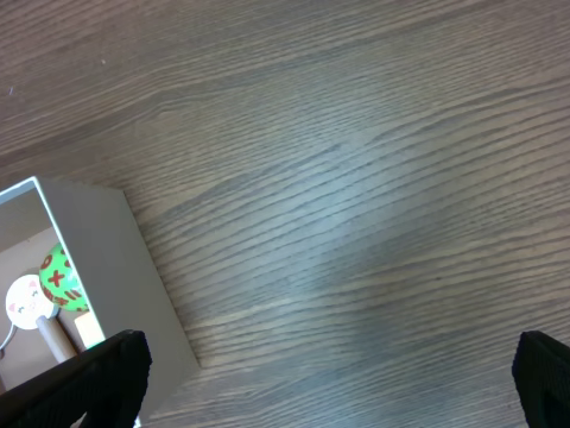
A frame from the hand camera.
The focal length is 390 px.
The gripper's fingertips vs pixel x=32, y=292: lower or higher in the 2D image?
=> In the 2D image, the gripper's fingertips appear lower than pixel x=32, y=292.
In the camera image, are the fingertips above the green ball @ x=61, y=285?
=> Nope.
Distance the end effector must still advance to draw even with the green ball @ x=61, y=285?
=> 17.4 cm ahead.
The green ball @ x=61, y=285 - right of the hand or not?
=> nope
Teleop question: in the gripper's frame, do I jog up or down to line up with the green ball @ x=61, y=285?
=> It's down.
